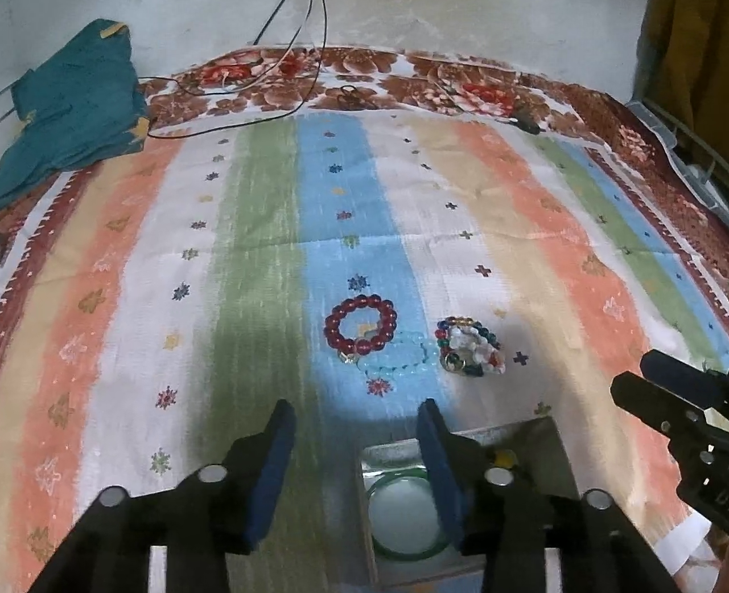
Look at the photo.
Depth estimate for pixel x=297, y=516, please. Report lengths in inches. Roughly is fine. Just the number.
8
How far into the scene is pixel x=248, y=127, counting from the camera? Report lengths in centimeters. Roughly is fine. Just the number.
59
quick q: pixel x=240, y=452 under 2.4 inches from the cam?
No.
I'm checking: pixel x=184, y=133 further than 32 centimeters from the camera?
Yes.
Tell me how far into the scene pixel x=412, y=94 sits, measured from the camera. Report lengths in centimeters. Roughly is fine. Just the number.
74
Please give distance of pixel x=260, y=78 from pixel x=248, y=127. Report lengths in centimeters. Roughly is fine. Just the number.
27
